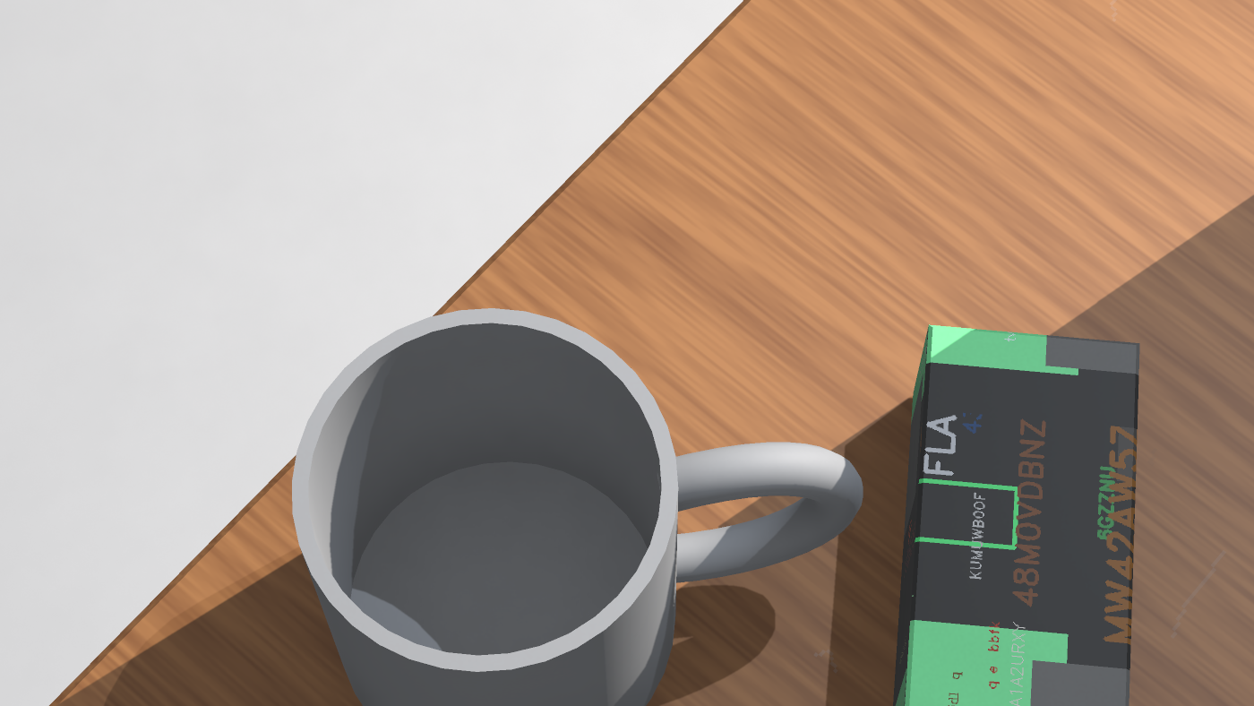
| line length the spot at pixel (1121, 569) to the mug at (524, 515) (m) | 0.124 |
| measured depth of the mug at (524, 515) (m) | 0.570 |
| farther from viewpoint the spot at pixel (1121, 569) vs the spot at pixel (179, 546) | spot at pixel (179, 546) |
| depth of the spot at pixel (964, 353) (m) | 0.547 |
| the spot at pixel (1047, 99) camera depth (m) | 0.611 |
| camera range to the spot at pixel (987, 349) (m) | 0.547 |
| line length the spot at pixel (987, 349) to the spot at pixel (854, 420) (m) | 0.045 |
| depth to the spot at pixel (1093, 615) (m) | 0.525 |
